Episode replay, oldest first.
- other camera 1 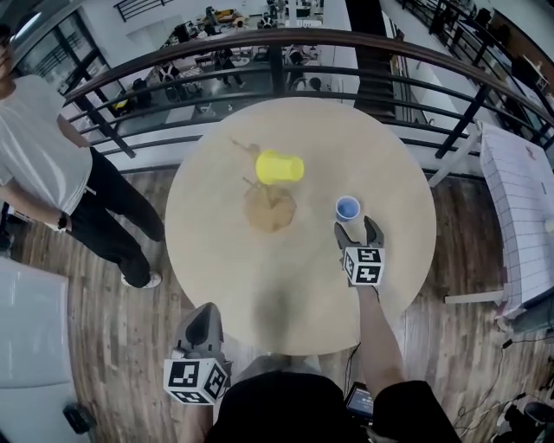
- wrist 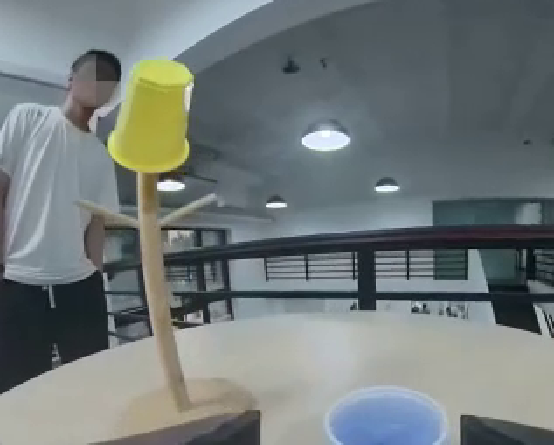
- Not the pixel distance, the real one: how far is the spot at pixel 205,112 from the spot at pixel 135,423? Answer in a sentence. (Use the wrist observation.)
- Going straight from the spot at pixel 205,112 to the spot at pixel 135,423 covers 455.3 cm.
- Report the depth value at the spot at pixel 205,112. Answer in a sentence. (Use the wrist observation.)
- Looking through the camera, the spot at pixel 205,112 is about 426.4 cm away.
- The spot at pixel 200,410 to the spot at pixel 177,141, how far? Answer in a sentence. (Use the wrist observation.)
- The distance of the spot at pixel 200,410 from the spot at pixel 177,141 is about 27.3 cm.
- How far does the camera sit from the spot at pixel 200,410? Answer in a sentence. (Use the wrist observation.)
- The range from the camera to the spot at pixel 200,410 is 25.5 cm.
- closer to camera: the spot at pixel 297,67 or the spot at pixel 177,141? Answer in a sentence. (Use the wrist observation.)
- Between the spot at pixel 177,141 and the spot at pixel 297,67, the nearer to the camera turns out to be the spot at pixel 177,141.
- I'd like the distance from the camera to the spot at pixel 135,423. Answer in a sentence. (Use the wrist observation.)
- The range from the camera to the spot at pixel 135,423 is 23.9 cm.
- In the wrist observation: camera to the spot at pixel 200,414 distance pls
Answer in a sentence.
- In camera coordinates, the spot at pixel 200,414 has a depth of 24.8 cm.
